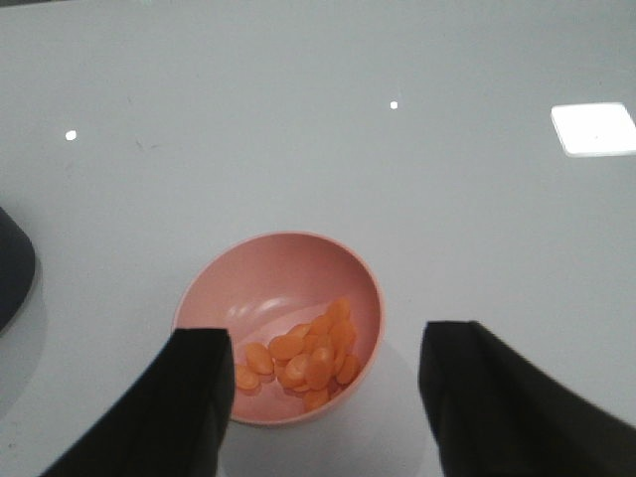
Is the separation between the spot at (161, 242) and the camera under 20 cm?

No.

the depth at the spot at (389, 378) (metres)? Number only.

0.333

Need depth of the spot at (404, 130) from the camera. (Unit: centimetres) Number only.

49.4

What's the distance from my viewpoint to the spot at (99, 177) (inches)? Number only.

19.9

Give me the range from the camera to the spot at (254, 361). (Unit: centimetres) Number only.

33.7

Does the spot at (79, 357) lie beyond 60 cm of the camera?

No.

